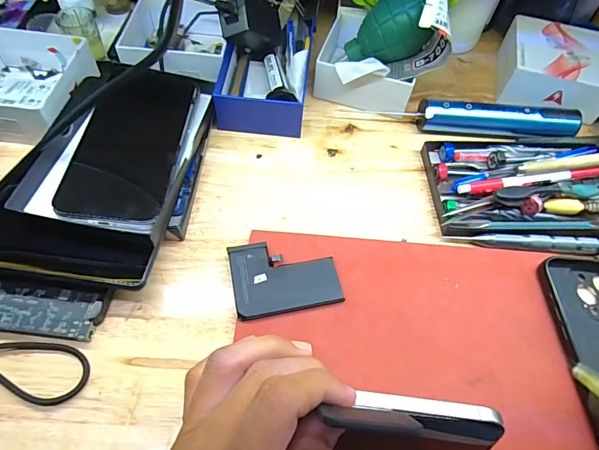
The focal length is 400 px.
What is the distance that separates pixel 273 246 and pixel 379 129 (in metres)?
0.177

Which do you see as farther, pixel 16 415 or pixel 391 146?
pixel 391 146

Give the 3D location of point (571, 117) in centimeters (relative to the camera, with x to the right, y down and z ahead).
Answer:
(26.5, -10.4, 38.7)

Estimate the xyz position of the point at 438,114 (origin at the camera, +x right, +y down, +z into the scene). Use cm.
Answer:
(13.3, -10.5, 38.1)

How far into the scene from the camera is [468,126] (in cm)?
38.8

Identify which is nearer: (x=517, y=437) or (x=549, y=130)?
(x=517, y=437)

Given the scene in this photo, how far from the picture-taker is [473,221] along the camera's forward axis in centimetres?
33.9

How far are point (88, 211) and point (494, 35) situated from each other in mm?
505

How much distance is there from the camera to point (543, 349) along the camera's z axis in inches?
11.04

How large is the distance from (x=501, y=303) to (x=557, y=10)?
379 millimetres

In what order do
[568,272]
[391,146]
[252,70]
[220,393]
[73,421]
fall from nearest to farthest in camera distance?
[220,393]
[73,421]
[568,272]
[391,146]
[252,70]

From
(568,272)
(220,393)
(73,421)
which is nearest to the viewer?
(220,393)

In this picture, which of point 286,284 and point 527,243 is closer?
point 286,284

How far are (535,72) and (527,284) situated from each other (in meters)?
0.221

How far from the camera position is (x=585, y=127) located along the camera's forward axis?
0.419 metres

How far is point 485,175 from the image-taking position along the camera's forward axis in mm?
346

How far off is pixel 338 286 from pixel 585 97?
32.9 cm

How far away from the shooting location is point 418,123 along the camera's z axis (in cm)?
40.4

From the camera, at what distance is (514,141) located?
0.393 m

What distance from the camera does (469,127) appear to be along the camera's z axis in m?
0.388

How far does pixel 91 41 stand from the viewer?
0.403 m

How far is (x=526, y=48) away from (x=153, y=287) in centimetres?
43.0

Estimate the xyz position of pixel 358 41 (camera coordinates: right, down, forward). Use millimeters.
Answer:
(60, -187, 405)
